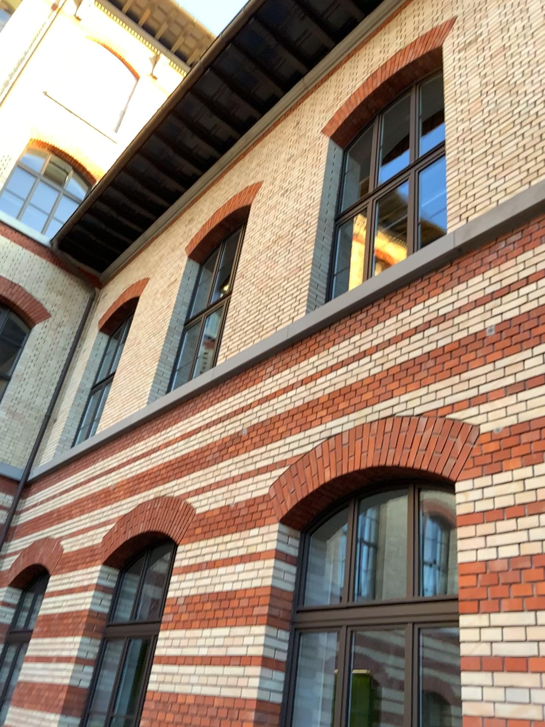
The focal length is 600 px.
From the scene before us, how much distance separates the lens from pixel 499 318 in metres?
4.05

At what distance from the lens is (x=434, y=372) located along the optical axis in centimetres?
437

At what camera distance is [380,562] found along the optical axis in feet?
14.2

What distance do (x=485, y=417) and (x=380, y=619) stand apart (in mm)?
1541

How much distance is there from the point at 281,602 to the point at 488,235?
3190 mm

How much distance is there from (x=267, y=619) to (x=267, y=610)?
0.20 feet

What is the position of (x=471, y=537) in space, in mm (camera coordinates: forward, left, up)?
(3539, -1170, -1058)

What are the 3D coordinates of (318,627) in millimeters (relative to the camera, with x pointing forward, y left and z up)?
(4477, -344, -2011)

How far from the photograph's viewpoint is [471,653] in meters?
3.21

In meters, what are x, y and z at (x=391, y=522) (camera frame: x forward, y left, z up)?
(4.36, -0.87, -1.20)

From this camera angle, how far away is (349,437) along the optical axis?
4836 millimetres

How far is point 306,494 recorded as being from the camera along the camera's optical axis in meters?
4.85

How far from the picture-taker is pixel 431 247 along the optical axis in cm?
485

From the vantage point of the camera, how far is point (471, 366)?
4094 millimetres

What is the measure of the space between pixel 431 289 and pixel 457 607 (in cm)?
239

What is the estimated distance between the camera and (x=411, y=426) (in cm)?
434
